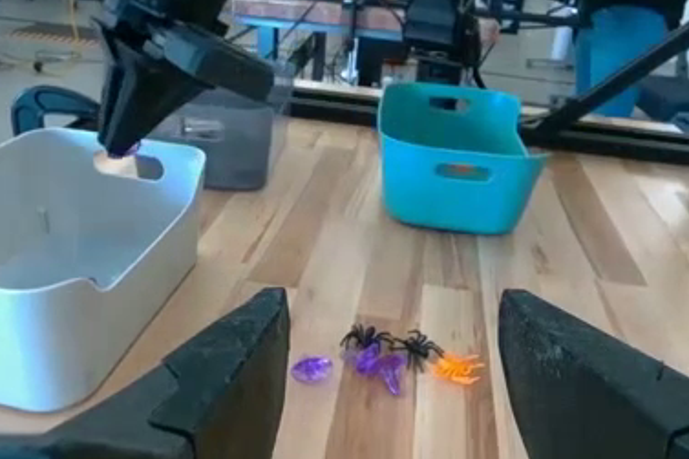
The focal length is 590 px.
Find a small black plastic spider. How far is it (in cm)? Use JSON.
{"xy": [417, 346], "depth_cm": 37.2}
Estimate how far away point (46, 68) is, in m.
3.884
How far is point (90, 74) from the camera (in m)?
3.819
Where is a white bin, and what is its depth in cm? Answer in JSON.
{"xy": [6, 273], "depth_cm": 40.5}
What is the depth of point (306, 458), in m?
0.292
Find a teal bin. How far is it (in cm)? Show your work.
Position in the image: (461, 169)
Endpoints: (383, 150), (541, 168)
Size in pixels = sqrt((541 - 383)**2 + (168 - 150)**2) = 159 px
Real size ~ 12.7 cm
Distance = focal length * real size / size in pixels = 590 * 12.7 / 159 = 47.1 cm
